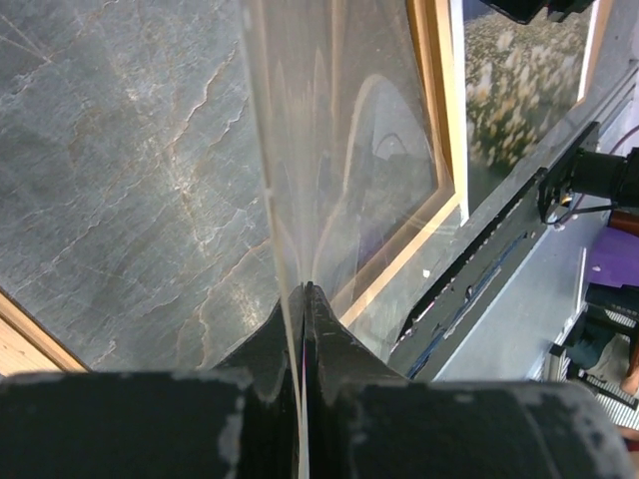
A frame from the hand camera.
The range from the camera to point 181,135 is 212 mm.
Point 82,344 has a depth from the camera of 208 mm.
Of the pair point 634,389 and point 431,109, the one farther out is point 634,389.
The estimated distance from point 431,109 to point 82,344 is 292 mm.
